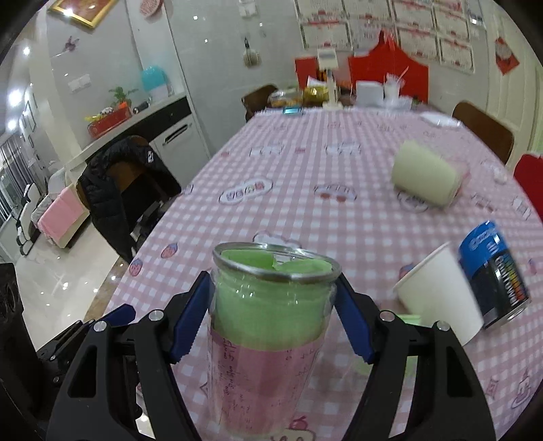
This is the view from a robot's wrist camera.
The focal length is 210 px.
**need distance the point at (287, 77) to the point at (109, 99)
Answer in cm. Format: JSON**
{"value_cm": 116.4}

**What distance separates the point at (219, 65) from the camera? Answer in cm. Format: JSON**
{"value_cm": 104.4}

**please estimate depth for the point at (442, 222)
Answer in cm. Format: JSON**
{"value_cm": 23.4}

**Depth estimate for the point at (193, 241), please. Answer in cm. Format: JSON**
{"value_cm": 30.1}

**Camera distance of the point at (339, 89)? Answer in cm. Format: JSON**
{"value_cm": 84.3}

